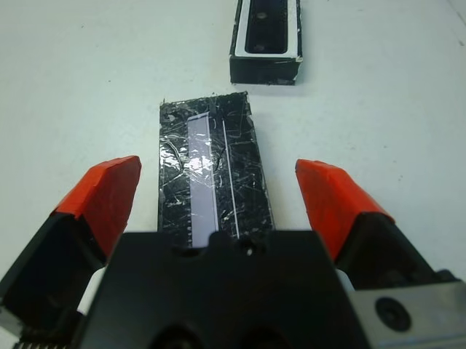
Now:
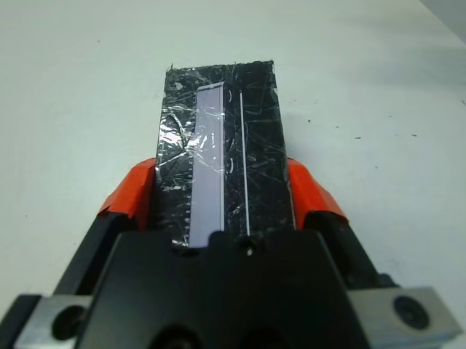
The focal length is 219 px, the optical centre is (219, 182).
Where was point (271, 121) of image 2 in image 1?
moved
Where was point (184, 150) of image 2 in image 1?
moved
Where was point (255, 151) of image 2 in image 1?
moved
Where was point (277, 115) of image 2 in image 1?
moved
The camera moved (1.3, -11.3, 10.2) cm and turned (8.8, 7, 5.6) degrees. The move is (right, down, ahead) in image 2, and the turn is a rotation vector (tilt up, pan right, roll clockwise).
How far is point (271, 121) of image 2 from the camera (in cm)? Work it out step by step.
In image 1: it moved, so can't triangulate
Estimated depth ≈ 11.1 cm
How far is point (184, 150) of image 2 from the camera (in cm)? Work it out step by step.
In image 1: it moved, so can't triangulate
Estimated depth ≈ 11.1 cm
